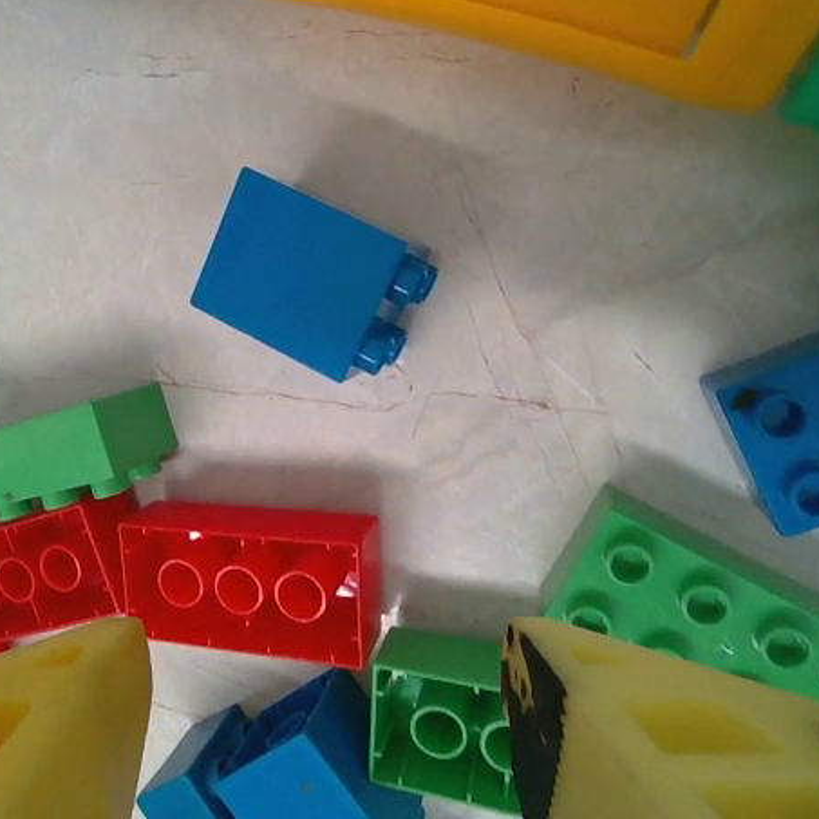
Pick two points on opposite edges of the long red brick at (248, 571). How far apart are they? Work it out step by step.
True size: about 3.6 cm
Edges: (242, 654), (254, 508)
Apparent size = sqrt((254 - 242)^2 + (654 - 508)^2) = 146 px
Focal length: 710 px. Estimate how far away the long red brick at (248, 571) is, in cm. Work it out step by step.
Depth = focal length * true size / apparent size = 710 * 3.6 / 146 = 17.5 cm
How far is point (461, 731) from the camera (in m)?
0.164
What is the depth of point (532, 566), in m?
0.172
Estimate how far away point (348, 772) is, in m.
0.166
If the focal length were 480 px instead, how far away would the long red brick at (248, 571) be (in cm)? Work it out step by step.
Depth = focal length * true size / apparent size = 480 * 3.6 / 146 = 11.8 cm
